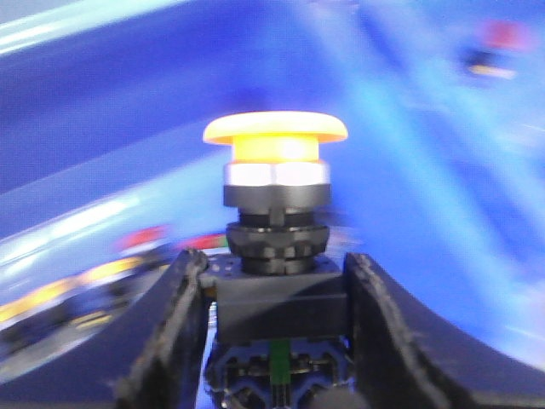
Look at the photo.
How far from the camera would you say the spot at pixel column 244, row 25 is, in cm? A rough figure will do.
35 cm

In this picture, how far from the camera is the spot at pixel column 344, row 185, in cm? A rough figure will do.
36 cm

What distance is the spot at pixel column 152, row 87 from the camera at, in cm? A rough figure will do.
37 cm

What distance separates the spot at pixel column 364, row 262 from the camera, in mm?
102 mm

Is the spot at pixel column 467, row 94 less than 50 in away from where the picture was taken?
yes

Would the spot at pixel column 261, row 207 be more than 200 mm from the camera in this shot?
no

